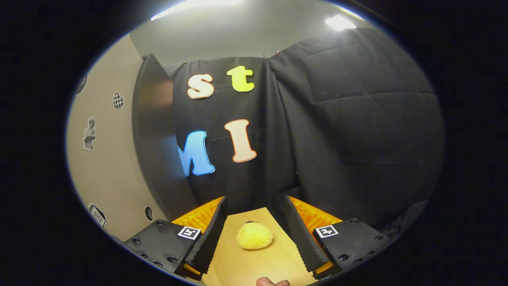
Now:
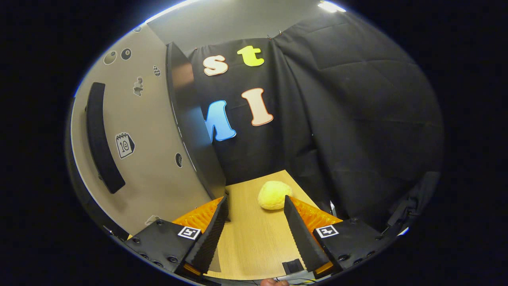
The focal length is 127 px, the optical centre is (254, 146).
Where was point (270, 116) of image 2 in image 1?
[254, 153]
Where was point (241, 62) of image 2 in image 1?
[229, 85]
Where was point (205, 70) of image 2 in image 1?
[189, 92]
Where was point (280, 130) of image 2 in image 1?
[263, 167]
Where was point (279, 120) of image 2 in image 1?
[262, 157]
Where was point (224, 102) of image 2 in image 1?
[203, 133]
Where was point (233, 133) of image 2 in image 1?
[212, 169]
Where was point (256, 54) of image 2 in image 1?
[247, 77]
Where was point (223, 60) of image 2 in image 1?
[210, 81]
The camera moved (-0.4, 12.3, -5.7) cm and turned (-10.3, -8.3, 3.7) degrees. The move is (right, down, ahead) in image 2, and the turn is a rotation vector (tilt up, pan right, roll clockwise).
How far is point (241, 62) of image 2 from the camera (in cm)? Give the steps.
In image 1: (229, 85)
Lens distortion: too large to triangulate
Depth by eye ≈ 75.4 cm
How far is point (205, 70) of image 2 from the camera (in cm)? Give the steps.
In image 1: (189, 92)
Lens distortion: too large to triangulate
Depth by eye ≈ 71.3 cm
